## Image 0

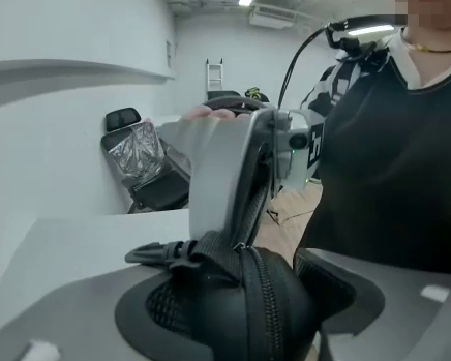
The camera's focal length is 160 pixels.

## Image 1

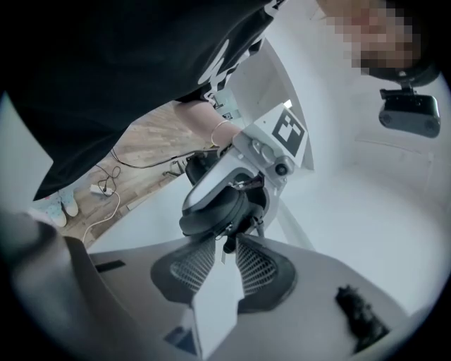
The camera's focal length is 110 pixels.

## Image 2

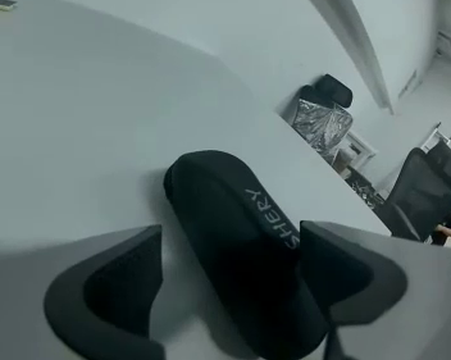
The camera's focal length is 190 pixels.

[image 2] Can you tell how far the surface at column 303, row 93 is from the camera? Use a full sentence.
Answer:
The depth of the surface at column 303, row 93 is 122.6 cm.
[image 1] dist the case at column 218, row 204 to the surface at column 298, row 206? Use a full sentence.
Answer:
Going straight from the case at column 218, row 204 to the surface at column 298, row 206 covers 129.3 cm.
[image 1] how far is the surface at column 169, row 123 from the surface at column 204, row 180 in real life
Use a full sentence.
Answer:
In the real scene, the surface at column 204, row 180 and the surface at column 169, row 123 are separated by 259.1 cm, point to point.
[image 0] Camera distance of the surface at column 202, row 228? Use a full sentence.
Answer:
The surface at column 202, row 228 has a depth from the camera of 9.4 cm.
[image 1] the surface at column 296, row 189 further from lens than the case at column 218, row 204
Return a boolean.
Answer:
true
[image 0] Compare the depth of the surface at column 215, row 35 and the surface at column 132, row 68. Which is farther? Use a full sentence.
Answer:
Checking the surface at column 215, row 35 against the surface at column 132, row 68, the farther from the camera turns out to be the surface at column 215, row 35.
